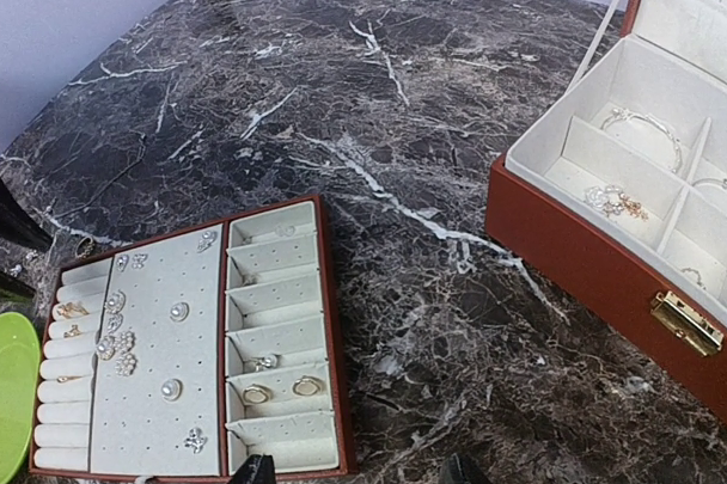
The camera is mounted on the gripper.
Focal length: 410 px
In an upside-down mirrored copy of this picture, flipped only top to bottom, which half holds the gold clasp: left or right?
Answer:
Right.
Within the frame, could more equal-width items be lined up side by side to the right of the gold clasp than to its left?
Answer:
No.
